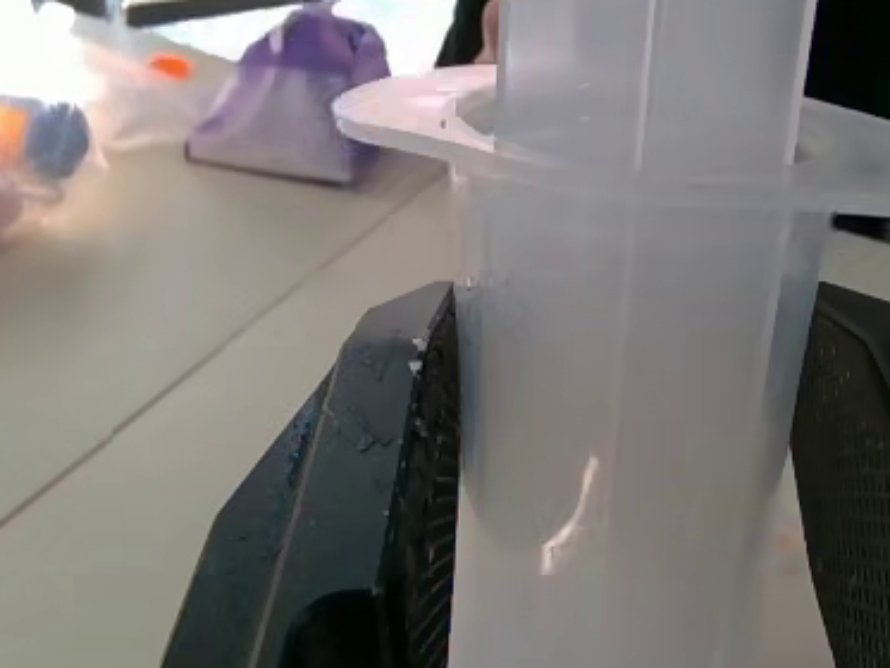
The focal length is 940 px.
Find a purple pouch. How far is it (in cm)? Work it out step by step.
Pixel: (270, 125)
Opposite edges: (277, 175), (303, 8)
Size in the image = √((303 − 277)² + (175 − 8)²) = 169 px
Physical size ≈ 10.1 cm
Depth = focal length × physical size / size in the image = 940 × 10.1 / 169 = 56.2 cm
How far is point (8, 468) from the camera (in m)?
0.307
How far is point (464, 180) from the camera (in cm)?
8.8
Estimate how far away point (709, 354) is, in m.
0.087
